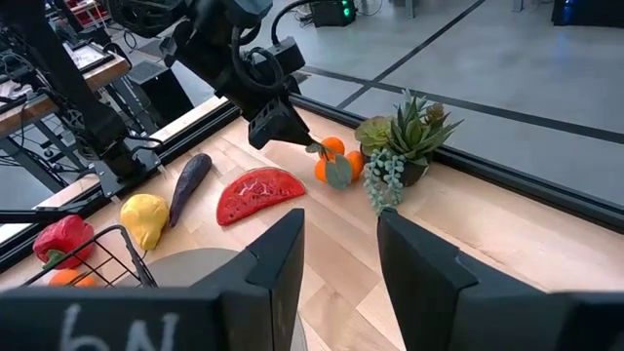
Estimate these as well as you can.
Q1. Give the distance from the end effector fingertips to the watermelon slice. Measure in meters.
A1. I'd put it at 0.415 m.

